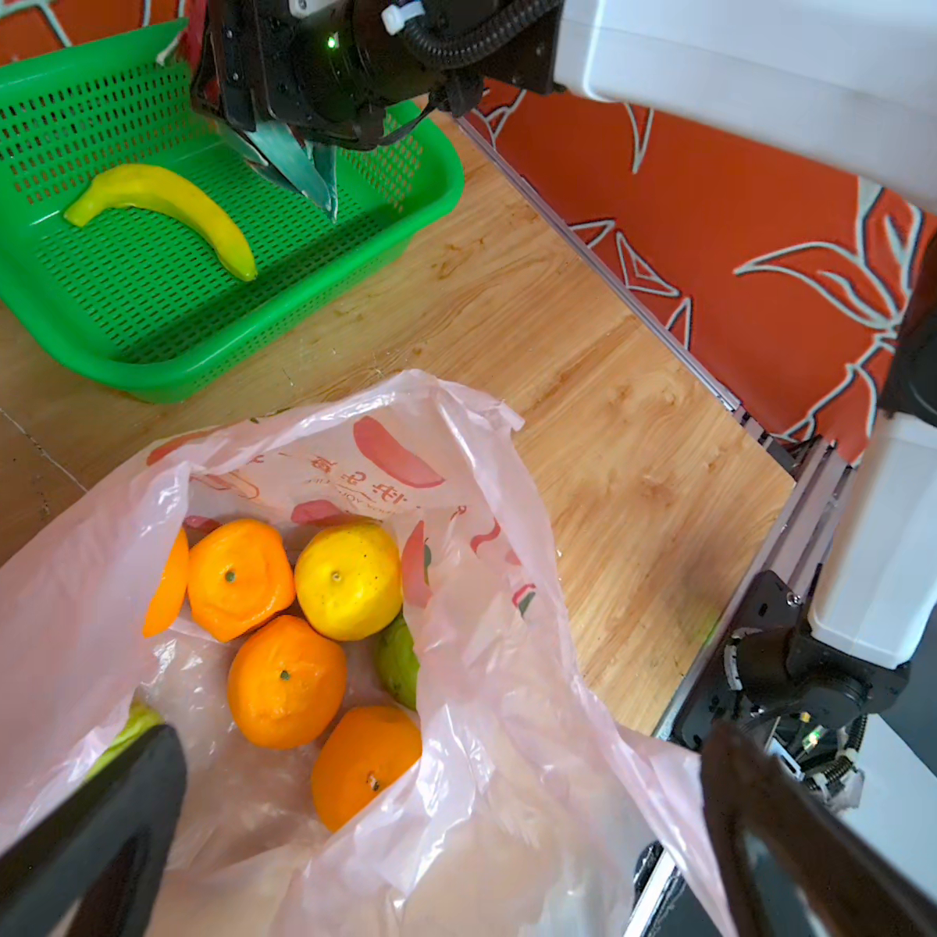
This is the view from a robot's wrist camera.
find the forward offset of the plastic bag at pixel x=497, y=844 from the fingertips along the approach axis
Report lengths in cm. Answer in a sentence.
The axial distance from the jaws to the plastic bag at pixel x=497, y=844 is 6.7 cm.
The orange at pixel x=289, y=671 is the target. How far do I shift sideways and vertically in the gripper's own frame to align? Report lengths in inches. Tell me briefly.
You'd move 3.6 in to the left and 6.9 in down.
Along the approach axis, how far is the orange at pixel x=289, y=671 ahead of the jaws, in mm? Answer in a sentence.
The gripper's remaining advance to be level with the orange at pixel x=289, y=671 is 175 mm.
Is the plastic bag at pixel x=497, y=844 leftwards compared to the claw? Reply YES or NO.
NO.
